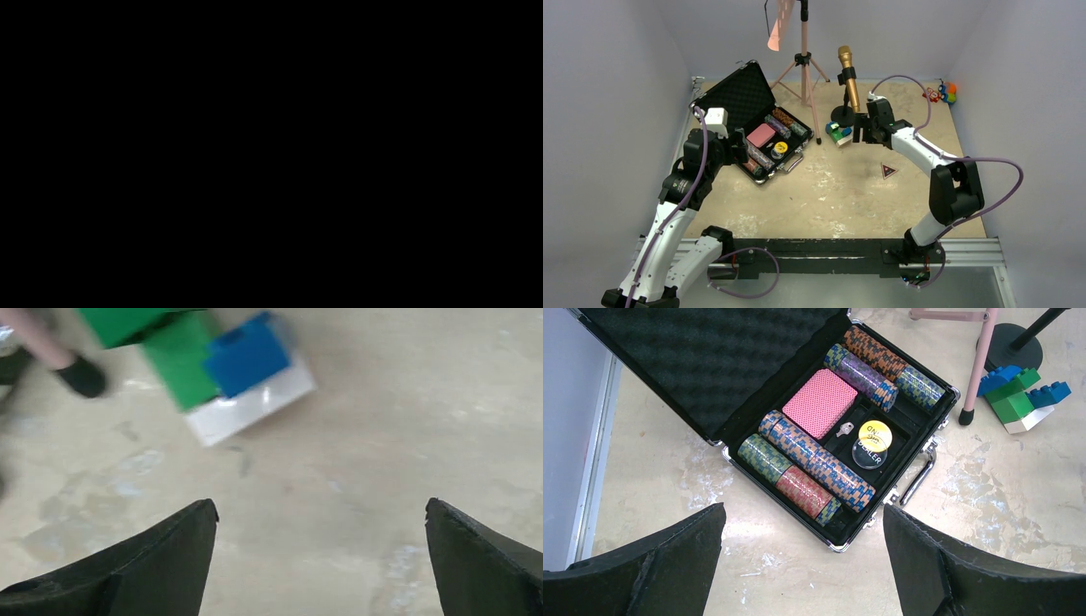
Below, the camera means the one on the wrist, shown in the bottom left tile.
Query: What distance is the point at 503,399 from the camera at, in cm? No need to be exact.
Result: about 21 centimeters
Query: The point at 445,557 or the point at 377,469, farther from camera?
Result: the point at 377,469
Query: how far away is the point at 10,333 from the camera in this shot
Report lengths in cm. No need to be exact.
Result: about 23 centimeters
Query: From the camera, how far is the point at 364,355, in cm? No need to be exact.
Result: about 22 centimeters
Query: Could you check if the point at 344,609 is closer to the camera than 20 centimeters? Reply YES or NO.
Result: NO
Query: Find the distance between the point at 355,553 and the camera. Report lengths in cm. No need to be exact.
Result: about 24 centimeters
